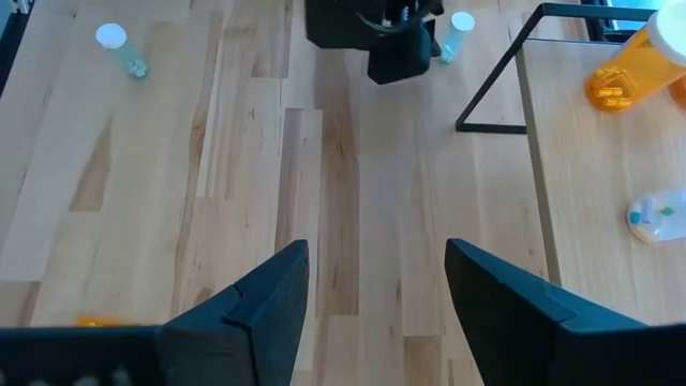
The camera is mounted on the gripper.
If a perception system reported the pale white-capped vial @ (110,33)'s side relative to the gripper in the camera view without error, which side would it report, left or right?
left
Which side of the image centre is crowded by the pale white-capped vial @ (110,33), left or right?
left
